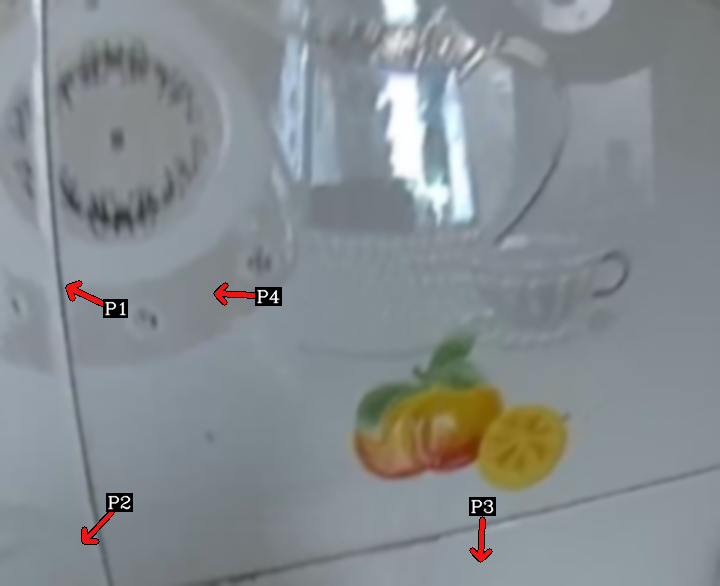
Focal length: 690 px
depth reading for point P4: 23 cm
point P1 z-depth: 21 cm
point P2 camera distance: 22 cm
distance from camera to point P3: 28 cm
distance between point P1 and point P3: 20 cm
